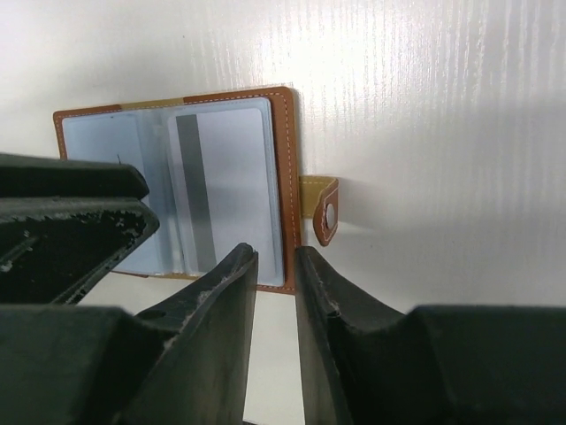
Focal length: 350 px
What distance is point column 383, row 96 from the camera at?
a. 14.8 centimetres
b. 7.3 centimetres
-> a
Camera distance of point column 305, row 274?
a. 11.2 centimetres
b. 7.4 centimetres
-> a
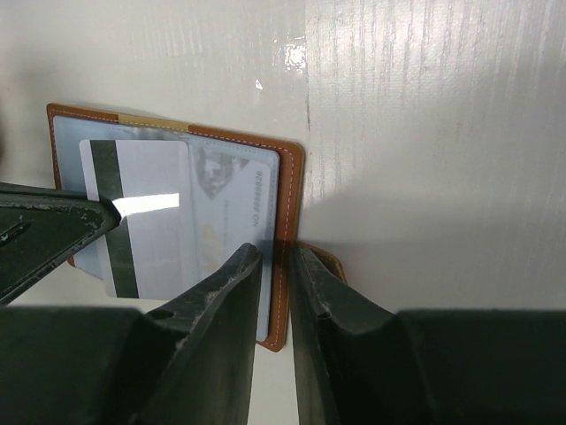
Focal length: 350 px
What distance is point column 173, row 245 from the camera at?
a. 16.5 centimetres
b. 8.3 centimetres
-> a
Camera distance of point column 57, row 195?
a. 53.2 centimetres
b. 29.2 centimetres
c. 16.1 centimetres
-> c
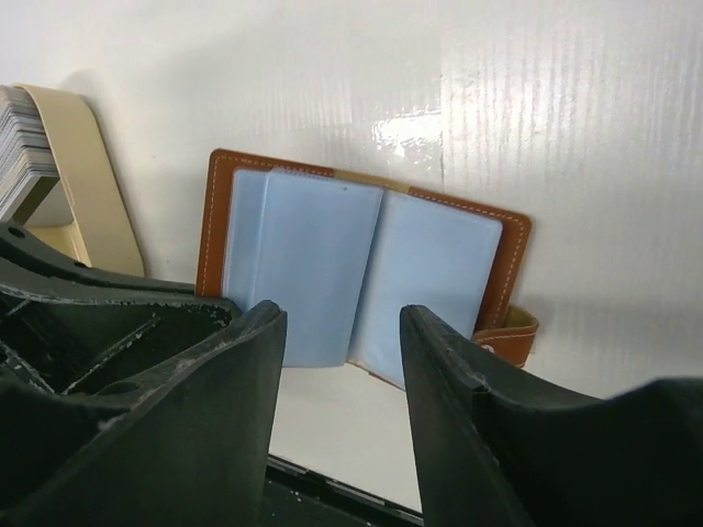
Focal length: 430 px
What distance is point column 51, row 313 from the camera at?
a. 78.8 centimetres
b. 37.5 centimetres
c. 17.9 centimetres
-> c
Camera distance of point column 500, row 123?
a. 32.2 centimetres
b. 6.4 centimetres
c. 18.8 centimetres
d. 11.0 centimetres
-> c
